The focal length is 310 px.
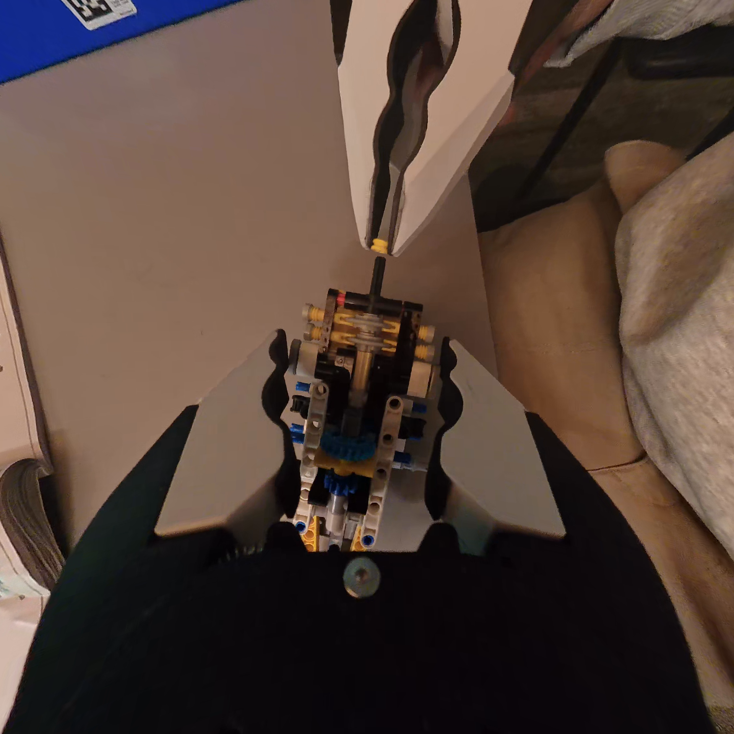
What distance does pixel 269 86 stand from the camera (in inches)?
8.94

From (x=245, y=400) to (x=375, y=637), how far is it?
0.224 ft

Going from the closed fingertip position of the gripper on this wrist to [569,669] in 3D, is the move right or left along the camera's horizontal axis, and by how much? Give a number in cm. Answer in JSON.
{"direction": "right", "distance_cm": 2.7}

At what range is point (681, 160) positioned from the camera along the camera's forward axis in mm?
217

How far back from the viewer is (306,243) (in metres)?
0.214

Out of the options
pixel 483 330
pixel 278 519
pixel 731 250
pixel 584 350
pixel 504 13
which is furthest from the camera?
pixel 584 350

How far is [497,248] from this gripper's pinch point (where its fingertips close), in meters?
0.194

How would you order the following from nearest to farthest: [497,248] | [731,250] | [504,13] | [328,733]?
[328,733] → [504,13] → [731,250] → [497,248]

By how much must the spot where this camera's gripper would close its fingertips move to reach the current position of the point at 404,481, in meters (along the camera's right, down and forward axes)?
(0.024, 0.086, 0.042)

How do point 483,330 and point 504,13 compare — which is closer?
point 504,13

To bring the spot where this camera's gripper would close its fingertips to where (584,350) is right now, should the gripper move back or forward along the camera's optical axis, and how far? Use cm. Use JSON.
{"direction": "forward", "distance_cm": 7.0}

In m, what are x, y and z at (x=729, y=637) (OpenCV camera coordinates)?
(0.228, 0.170, 0.194)

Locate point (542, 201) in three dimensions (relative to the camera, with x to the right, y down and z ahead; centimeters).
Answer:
(52.2, -49.2, 91.4)

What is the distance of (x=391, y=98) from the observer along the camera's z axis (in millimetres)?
108

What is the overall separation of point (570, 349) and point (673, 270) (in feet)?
0.251

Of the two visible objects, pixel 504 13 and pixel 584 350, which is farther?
pixel 584 350

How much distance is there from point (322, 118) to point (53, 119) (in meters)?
0.212

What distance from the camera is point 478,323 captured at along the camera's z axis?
200 mm

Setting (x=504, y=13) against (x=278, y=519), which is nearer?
(x=278, y=519)

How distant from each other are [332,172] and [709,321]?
22.6 centimetres

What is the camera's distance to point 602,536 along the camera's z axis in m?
0.060

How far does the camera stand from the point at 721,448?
147mm

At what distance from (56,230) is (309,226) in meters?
0.192

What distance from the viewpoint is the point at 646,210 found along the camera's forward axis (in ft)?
0.587

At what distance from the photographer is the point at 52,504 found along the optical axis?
21.1 centimetres

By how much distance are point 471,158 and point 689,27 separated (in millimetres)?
214

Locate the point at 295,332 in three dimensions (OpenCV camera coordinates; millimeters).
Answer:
(-49, -23, 209)
